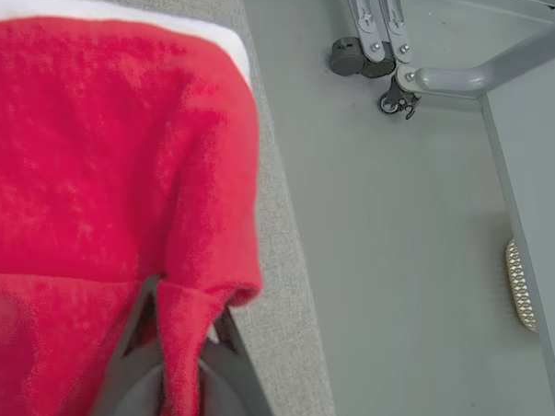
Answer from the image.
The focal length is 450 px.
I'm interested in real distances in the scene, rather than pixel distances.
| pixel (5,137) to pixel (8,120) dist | 0.6 centimetres |
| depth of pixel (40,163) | 13.6 centimetres |
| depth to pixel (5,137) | 13.3 centimetres |
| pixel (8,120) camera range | 13.1 centimetres |
